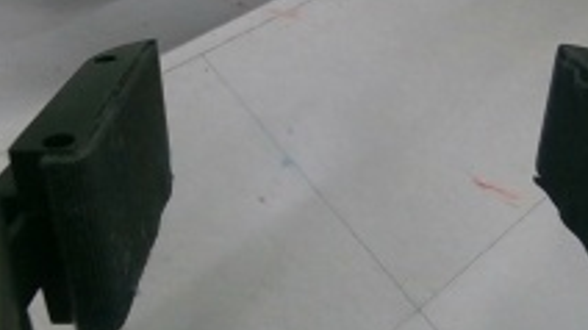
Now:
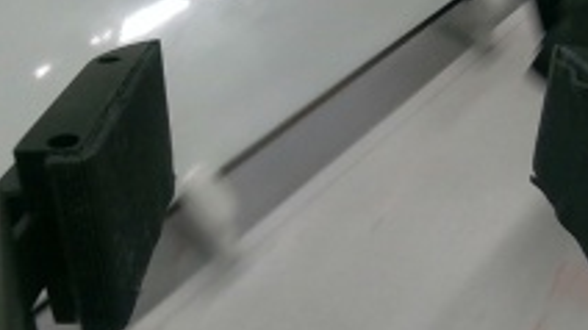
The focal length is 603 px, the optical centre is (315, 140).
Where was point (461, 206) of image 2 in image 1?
out of view
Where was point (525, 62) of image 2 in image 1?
out of view
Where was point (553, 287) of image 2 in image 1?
out of view
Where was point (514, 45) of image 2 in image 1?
out of view
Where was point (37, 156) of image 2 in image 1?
on the gripper
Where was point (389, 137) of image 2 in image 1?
out of view
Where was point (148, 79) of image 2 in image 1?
on the gripper
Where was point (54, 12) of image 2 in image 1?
out of view
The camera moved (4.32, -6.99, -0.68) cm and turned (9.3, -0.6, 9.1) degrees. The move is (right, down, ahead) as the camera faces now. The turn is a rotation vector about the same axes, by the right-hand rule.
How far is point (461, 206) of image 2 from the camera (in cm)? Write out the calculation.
Same point in image 1: out of view, so can't triangulate
Depth ≈ 23.3 cm
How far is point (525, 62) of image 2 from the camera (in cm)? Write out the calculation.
Same point in image 1: out of view, so can't triangulate
Depth ≈ 29.2 cm
